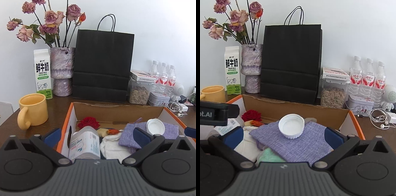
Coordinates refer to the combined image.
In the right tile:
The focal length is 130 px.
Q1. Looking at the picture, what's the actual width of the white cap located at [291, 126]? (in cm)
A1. Roughly 4.1 centimeters.

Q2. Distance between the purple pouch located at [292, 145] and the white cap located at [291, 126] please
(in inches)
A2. Roughly 1.2 inches.

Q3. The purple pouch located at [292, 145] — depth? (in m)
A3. 0.179 meters.

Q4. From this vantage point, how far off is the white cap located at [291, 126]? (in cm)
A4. 19.5 centimeters from the camera.

